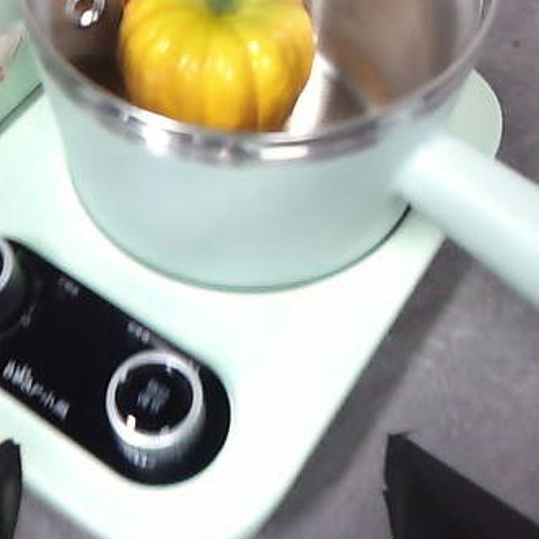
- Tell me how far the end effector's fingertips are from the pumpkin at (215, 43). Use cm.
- Something like 19.8 centimetres.
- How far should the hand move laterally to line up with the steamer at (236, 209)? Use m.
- 0.011 metres to the right to line up with the steamer at (236, 209).
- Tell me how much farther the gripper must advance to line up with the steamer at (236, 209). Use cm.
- 12.5 centimetres ahead.
